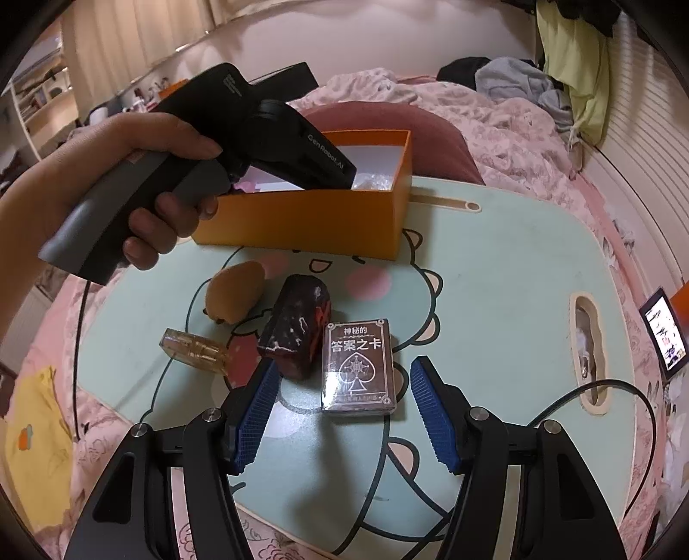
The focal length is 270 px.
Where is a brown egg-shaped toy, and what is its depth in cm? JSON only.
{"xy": [232, 293], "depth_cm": 18.1}
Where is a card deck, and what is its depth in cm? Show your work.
Location: (358, 366)
Opposite edges: (322, 367), (392, 367)
Size in pixels = 392 - 322 = 70 px
True size ≈ 3.9 cm
Distance from the camera = focal length · true size / size in pixels = 270 · 3.9 / 70 = 15.0 cm
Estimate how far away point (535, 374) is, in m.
0.134
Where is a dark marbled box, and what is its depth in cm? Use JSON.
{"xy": [297, 331], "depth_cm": 14.2}
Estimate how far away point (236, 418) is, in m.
0.075
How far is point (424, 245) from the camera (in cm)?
21.7
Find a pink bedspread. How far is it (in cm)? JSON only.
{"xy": [516, 142], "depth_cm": 41.3}
